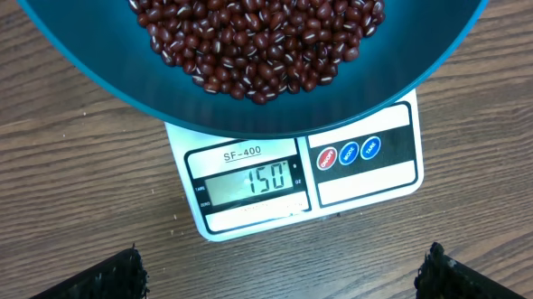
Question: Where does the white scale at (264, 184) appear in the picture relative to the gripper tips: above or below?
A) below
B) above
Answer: B

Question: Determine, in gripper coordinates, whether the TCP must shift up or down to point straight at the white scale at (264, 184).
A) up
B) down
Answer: B

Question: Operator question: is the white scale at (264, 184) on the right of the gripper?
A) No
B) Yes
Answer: A

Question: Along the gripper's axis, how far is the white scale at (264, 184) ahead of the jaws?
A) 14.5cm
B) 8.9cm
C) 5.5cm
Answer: B

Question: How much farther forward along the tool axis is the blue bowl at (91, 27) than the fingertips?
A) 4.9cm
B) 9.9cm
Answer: A

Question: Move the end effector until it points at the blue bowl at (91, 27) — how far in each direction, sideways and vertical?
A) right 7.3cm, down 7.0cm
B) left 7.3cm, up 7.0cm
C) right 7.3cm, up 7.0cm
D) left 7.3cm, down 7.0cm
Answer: B

